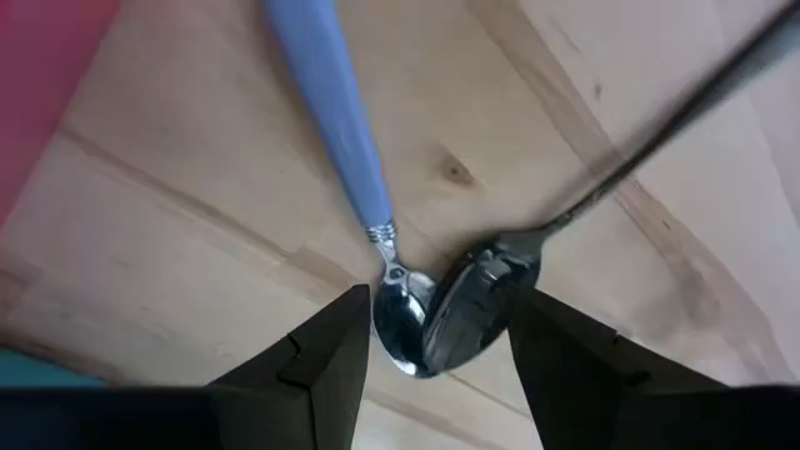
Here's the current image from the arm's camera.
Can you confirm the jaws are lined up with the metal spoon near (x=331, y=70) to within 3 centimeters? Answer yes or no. no
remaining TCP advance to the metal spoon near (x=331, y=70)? 2.6 centimeters
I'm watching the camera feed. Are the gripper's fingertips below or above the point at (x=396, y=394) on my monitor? above
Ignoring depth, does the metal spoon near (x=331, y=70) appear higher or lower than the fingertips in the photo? higher
